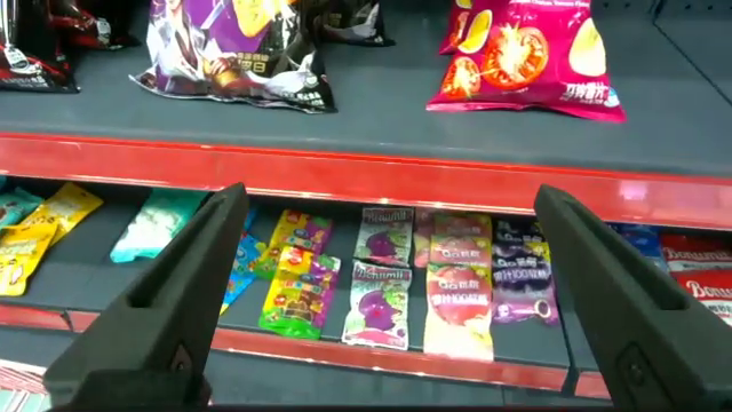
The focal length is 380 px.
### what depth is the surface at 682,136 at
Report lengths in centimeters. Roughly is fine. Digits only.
31

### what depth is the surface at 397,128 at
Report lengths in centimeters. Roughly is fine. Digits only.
31

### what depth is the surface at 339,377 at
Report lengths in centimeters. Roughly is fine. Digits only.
64

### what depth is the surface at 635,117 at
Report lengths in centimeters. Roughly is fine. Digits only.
32

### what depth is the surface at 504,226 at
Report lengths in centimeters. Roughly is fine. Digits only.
73

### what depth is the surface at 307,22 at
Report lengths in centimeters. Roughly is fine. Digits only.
31

